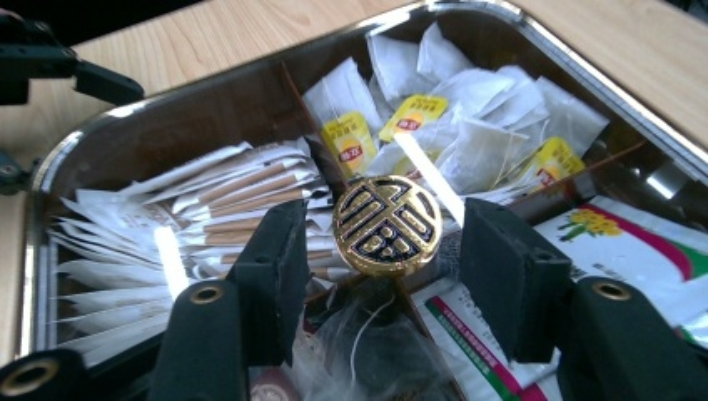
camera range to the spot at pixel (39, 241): 0.146 m
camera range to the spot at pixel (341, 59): 0.203 m
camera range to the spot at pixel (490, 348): 0.124 m
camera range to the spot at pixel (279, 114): 0.216 m
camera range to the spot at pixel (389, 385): 0.108 m
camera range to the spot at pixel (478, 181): 0.166 m
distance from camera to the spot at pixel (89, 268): 0.146 m
